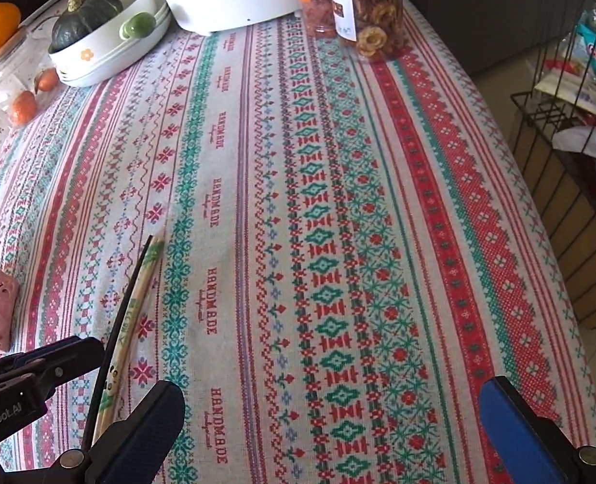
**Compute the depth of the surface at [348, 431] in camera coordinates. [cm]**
Approx. 15.3cm

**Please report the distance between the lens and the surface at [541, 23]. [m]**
Approx. 0.625m

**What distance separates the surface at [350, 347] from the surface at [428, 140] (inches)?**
Approx. 5.9in

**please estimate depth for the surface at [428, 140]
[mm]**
Approx. 228mm

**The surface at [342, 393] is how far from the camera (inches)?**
Approx. 6.5in

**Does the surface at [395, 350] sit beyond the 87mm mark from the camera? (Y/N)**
Y

